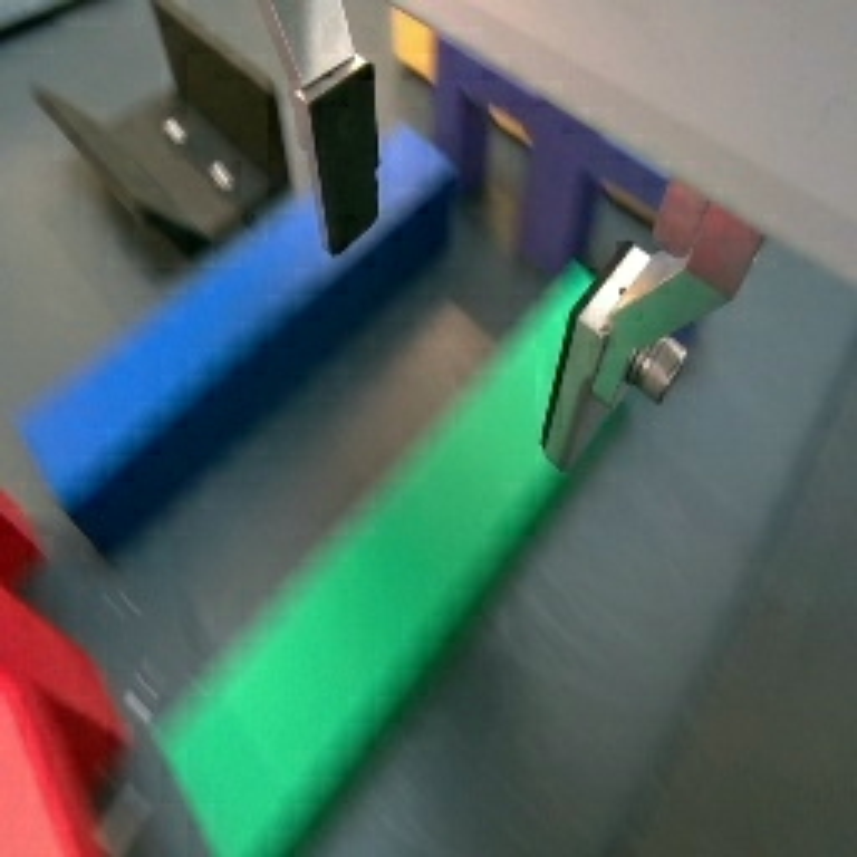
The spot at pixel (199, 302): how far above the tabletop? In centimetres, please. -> Approx. 3.7 cm.
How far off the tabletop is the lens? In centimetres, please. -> Approx. 19.0 cm.
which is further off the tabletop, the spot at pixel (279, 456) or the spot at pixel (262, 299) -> The spot at pixel (262, 299).
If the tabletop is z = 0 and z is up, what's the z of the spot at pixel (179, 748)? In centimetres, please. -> Approx. 3.6 cm.
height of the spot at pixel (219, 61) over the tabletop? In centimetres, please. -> Approx. 4.3 cm.
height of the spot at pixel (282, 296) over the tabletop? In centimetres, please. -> Approx. 3.6 cm.
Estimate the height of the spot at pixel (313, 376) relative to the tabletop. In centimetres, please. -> Approx. 0.0 cm.
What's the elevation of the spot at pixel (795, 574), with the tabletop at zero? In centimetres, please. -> Approx. 1.9 cm.
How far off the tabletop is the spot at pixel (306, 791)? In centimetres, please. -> Approx. 3.5 cm.
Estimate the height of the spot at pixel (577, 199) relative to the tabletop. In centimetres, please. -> Approx. 3.9 cm.
